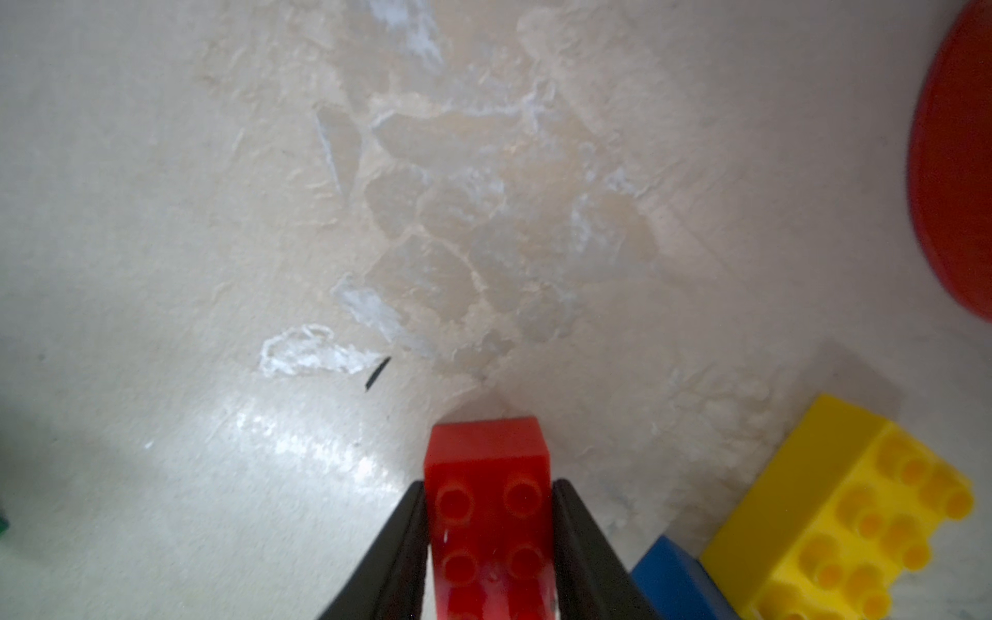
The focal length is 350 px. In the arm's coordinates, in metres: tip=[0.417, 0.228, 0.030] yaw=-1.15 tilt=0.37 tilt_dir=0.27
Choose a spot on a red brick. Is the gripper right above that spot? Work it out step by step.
Red brick: pixel (486, 446)
Going straight down, the gripper lands at: (492, 505)
Gap right in the picture ≈ -0.002 m
Gap up in the picture ≈ 0.016 m
Picture right, in the arm's axes = (cos(yaw), sin(yaw)) = (cos(-1.15), sin(-1.15)) = (0.408, -0.913)
Picture up, in the arm's axes = (-sin(yaw), cos(yaw)) = (0.913, 0.408)
Move = gap right * picture right + gap up * picture up = -0.002 * (0.408, -0.913) + 0.016 * (0.913, 0.408) = (0.014, 0.008) m
Target = tip + move = (0.417, 0.228) + (0.014, 0.008) = (0.431, 0.236) m
Distance to move = sqrt(0.014^2 + 0.008^2) = 0.016 m
Lined up (within 0.02 m)? 0.016 < 0.02, so yes
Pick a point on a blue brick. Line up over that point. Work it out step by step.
Blue brick: pixel (676, 580)
Going straight down, the gripper lands at: (492, 505)
Gap right in the picture ≈ 0.055 m
Gap up in the picture ≈ -0.025 m
Picture right, in the arm's axes = (cos(yaw), sin(yaw)) = (cos(-1.15), sin(-1.15)) = (0.408, -0.913)
Picture up, in the arm's axes = (-sin(yaw), cos(yaw)) = (0.913, 0.408)
Move = gap right * picture right + gap up * picture up = 0.055 * (0.408, -0.913) + (-0.025) * (0.913, 0.408) = (0.000, -0.060) m
Target = tip + move = (0.417, 0.228) + (0.000, -0.060) = (0.417, 0.168) m
Distance to move = sqrt(0.000^2 + (-0.060)^2) = 0.060 m
Lined up already (within 0.02 m)? 0.060 >= 0.02, so no
